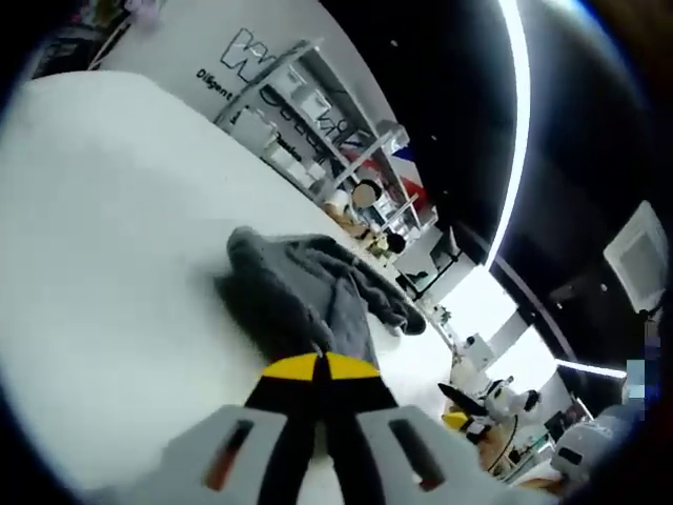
<question>Quick one: pixel (143, 242) nearer the lens than pixel (169, 386)? (yes/no)</question>
<answer>No</answer>
<question>How far off is pixel (287, 341) from whoever took this picture? Round it. Tell me briefly.</question>
<answer>I'd say 7 inches.</answer>
<question>Depth estimate for pixel (443, 301), please. Round it. Tell me briefly.</question>
<answer>Maybe 212 inches.</answer>
